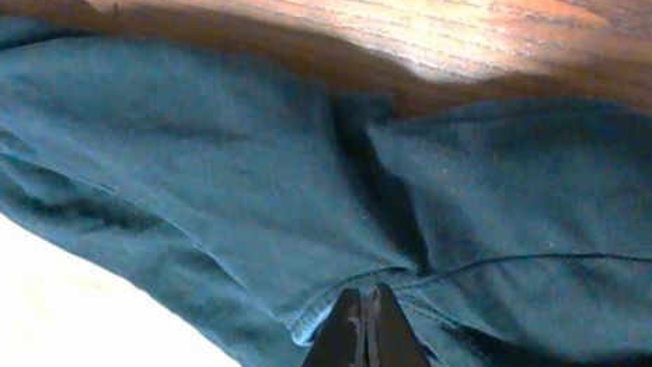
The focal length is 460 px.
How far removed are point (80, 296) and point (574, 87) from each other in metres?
0.284

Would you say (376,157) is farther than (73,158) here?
No

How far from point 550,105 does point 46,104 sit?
213 mm

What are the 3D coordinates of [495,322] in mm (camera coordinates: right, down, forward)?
(53, 44, 141)

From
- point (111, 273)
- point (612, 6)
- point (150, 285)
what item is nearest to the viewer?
point (612, 6)

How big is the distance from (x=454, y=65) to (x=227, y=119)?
0.085 metres

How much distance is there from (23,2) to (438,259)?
0.234 metres

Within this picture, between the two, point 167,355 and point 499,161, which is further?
point 167,355

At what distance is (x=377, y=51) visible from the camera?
162 millimetres

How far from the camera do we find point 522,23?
13.8 centimetres

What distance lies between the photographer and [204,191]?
178 millimetres

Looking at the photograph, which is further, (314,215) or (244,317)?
(244,317)

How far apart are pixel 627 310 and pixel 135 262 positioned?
0.212 metres

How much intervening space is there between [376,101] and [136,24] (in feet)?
0.386

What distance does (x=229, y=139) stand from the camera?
0.563ft

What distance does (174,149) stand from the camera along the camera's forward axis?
182 millimetres

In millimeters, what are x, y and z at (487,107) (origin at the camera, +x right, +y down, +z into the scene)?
(53, -25, 143)

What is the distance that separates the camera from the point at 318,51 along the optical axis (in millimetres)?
172

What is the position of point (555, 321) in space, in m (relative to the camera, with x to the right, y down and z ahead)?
(0.069, 0.041, 0.133)

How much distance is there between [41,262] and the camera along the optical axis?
0.292m

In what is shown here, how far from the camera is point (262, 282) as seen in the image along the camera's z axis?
17.4cm

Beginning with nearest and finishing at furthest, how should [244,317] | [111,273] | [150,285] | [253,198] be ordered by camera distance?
1. [253,198]
2. [244,317]
3. [150,285]
4. [111,273]

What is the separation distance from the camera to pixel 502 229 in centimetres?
13.8
